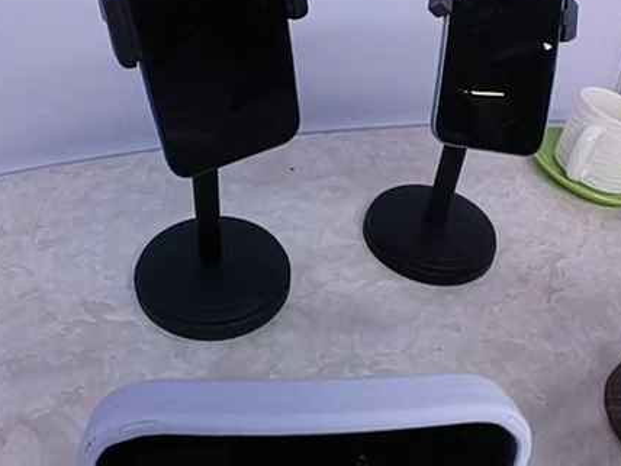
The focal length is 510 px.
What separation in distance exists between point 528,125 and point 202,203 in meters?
0.204

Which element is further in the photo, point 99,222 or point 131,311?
point 99,222

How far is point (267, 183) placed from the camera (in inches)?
18.29

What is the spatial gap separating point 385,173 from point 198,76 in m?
0.301

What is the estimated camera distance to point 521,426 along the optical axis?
7.3cm

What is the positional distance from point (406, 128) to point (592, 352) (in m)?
0.326

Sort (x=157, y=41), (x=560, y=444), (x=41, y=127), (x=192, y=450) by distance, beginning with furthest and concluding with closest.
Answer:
(x=41, y=127)
(x=560, y=444)
(x=157, y=41)
(x=192, y=450)

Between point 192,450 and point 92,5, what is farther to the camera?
point 92,5

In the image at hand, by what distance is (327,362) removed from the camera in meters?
0.320

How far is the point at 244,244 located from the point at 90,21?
262mm

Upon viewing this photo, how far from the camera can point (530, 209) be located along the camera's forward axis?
0.468m

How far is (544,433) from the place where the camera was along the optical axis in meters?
0.285

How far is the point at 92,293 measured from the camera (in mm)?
347

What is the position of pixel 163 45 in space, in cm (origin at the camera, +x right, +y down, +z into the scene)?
(-6.2, -8.0, 20.2)

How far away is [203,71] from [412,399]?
0.606 ft

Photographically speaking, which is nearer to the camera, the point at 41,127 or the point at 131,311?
the point at 131,311

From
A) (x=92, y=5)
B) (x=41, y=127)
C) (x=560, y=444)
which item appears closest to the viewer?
(x=560, y=444)

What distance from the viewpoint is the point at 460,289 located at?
0.378 m

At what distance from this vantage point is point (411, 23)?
0.517 m

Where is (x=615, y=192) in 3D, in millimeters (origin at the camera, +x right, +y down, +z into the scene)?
(333, -47, 491)

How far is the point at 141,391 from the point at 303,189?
393 mm

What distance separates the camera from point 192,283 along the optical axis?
341 mm

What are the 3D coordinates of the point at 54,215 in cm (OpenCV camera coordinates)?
(-22.3, -1.7, 40.9)
